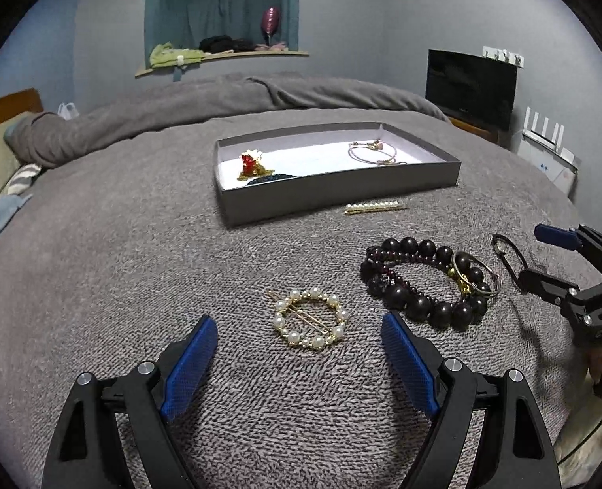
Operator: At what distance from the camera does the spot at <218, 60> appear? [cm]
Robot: about 163 cm
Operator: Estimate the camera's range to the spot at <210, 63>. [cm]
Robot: about 161 cm
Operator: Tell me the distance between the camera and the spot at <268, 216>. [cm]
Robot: about 21 cm
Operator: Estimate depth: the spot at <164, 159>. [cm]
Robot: about 37 cm
